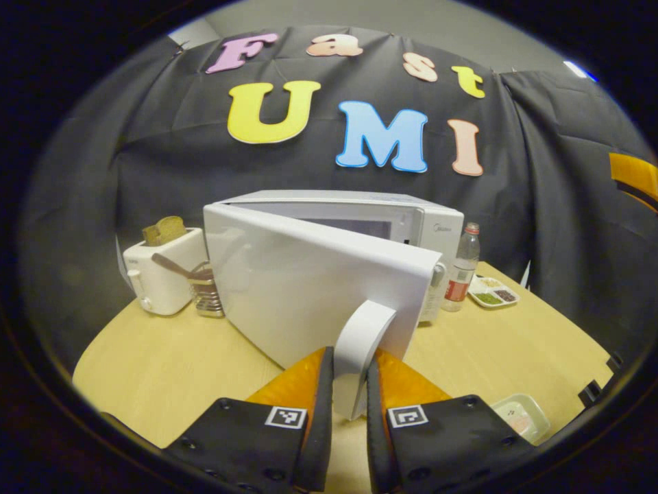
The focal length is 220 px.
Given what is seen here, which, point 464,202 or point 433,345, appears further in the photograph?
point 464,202

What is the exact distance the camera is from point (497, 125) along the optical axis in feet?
2.24

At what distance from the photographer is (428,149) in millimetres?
752

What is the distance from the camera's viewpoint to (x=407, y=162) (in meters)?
0.77

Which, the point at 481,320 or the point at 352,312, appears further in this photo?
the point at 481,320

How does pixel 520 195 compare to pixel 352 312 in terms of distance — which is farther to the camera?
pixel 520 195

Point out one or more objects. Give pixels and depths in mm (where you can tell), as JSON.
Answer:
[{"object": "pale wooden tabletop", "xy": [183, 370], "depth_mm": 262}, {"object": "small white divided dish", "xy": [493, 291], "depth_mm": 515}, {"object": "brown spoon handle", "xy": [173, 267], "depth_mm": 417}, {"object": "small metal holder", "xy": [208, 297], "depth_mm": 422}, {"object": "upright clear plastic bottle", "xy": [462, 269]}]

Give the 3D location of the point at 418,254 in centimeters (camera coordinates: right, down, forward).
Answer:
(5.5, 0.5, 12.6)

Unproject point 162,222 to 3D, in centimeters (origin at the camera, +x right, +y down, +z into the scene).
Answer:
(-41.4, -7.0, 42.3)

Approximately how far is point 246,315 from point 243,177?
0.60 meters

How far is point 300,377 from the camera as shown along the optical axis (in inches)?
3.88

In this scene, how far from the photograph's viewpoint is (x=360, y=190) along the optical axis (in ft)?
2.66

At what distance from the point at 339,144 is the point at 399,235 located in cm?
57.0

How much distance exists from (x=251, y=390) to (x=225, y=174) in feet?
2.44

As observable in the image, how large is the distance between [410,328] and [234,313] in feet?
1.07

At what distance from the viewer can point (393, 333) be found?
5.21 inches

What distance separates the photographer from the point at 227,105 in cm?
60.3

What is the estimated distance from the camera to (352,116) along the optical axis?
698 millimetres
